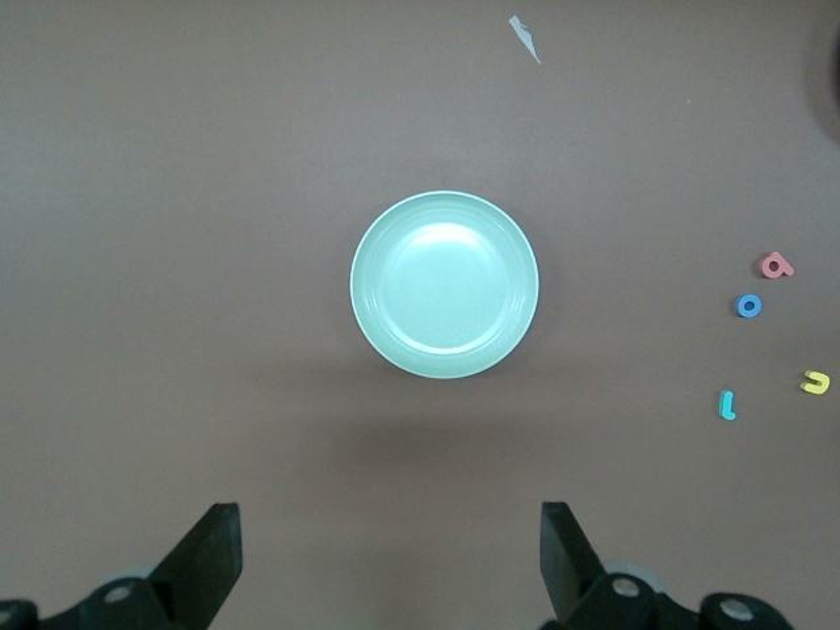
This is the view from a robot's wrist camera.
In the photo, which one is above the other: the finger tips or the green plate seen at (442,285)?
In the photo, the green plate seen at (442,285) is above the finger tips.
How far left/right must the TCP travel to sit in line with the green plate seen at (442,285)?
Roughly 0.030 meters to the right.
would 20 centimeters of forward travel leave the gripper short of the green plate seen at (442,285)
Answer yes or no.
Yes
